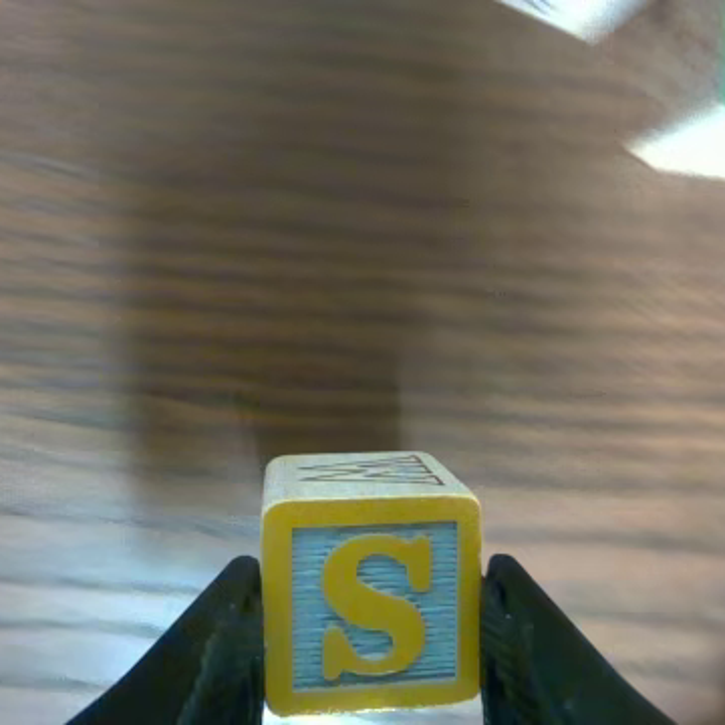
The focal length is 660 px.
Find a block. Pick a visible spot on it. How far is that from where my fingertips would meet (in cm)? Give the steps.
Where the fingertips would meet: at (354, 595), depth ≈ 9.5 cm
Block: at (371, 520), depth ≈ 8.5 cm
Ahead = object depth − fingertip depth = 8.5 − 9.5 = -1.0 cm
Right of the fingertips ≈ 0.2 cm
Down from the fingertips ≈ -1.3 cm
Straight-line distance = √(ahead² + right² + down²) = √((-1.0)² + 0.2² + (-1.3)²) = 1.7 cm
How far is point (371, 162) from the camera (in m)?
0.133
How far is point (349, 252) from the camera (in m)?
0.133
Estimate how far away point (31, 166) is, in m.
0.122
